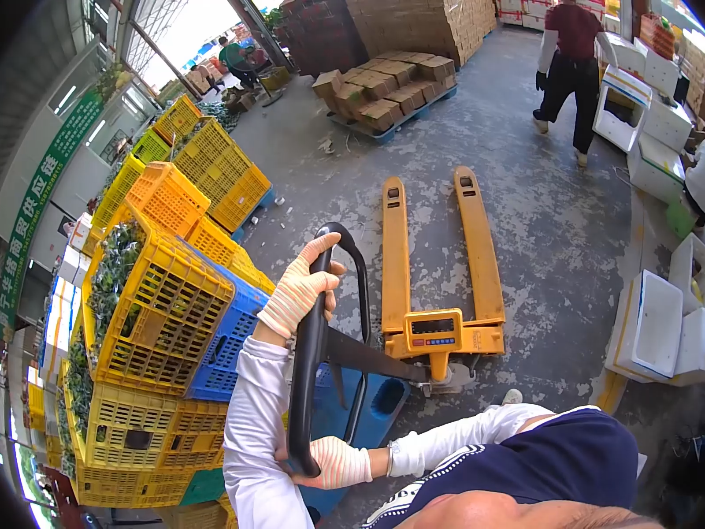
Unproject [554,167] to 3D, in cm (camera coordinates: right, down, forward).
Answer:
(152.8, -75.4, 154.8)

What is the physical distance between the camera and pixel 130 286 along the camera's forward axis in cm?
43.9

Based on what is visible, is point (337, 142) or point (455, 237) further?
point (337, 142)

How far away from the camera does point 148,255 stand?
1.506 feet

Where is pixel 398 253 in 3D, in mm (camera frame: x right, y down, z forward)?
(275, -66, 1615)

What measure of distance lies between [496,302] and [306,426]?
1.298 meters

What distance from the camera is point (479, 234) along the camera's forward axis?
1.486 metres

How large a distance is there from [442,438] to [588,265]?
1595mm

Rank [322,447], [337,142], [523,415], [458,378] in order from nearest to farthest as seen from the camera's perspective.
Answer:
[523,415], [322,447], [458,378], [337,142]

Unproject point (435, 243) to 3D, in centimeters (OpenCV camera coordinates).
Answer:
(52.0, -13.4, 165.5)

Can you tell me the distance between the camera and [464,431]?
332 mm

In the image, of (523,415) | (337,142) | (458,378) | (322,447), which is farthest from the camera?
(337,142)

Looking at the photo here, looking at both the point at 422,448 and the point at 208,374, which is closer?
the point at 422,448

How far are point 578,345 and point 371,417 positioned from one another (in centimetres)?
121.5

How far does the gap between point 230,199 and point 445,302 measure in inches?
74.83

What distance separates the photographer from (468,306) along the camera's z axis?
142.8 cm

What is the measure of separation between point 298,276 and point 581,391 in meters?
1.616

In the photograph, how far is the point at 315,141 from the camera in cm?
273.5

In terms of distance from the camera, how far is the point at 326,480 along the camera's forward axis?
0.285 metres

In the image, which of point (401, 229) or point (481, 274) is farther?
point (401, 229)

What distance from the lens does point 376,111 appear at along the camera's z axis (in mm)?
2137

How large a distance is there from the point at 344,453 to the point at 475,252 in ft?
4.531

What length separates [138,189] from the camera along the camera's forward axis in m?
0.991
